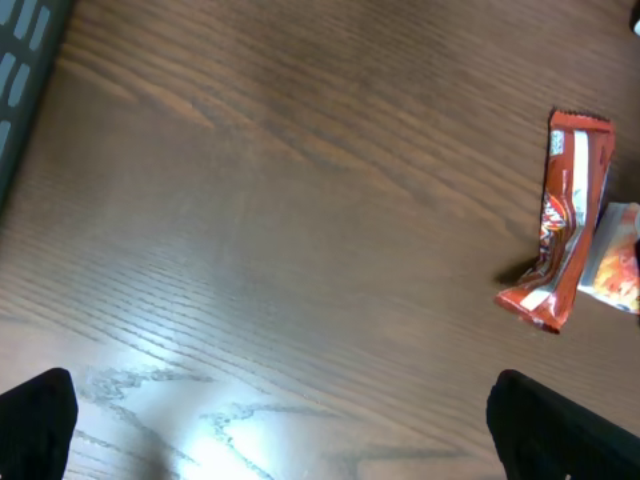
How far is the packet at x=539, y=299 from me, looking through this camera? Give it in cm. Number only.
32
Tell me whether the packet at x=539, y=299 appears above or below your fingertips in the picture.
above
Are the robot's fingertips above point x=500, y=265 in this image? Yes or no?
no
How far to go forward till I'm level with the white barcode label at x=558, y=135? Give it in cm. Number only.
27
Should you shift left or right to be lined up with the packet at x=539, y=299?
right
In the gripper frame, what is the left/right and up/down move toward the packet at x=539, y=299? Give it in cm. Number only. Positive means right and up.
19, -11
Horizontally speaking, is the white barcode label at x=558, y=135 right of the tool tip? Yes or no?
yes
